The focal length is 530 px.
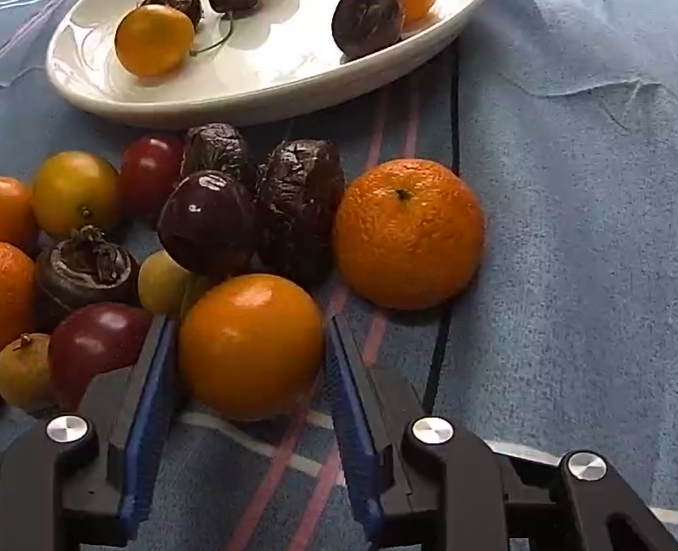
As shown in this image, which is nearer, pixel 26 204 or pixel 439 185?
pixel 439 185

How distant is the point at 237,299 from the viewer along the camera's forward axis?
0.389 ft

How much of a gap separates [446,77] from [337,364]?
15.0 centimetres

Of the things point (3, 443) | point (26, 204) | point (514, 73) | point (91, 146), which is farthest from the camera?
point (91, 146)

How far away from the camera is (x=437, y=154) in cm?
18.9

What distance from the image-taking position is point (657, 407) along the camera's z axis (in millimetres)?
122

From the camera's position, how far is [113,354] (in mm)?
125

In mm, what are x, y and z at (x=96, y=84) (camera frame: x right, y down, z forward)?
(-128, -99, 244)

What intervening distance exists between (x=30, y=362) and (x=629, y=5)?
0.331 metres

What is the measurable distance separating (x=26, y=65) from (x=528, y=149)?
0.330 m

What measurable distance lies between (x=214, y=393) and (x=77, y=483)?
0.170 ft

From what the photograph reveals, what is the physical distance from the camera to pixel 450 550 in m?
0.061

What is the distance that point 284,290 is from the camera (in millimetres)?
123

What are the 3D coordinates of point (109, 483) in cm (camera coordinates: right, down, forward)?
(-3.3, 3.3, 7.0)

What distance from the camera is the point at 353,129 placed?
0.207 m

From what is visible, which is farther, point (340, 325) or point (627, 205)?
point (627, 205)

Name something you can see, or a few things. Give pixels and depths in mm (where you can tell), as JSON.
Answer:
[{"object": "orange", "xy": [250, 346], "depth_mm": 114}, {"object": "white oval plate", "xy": [77, 61], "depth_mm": 247}, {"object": "black cable", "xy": [435, 360]}]

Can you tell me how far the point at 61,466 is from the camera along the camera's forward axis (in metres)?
0.069
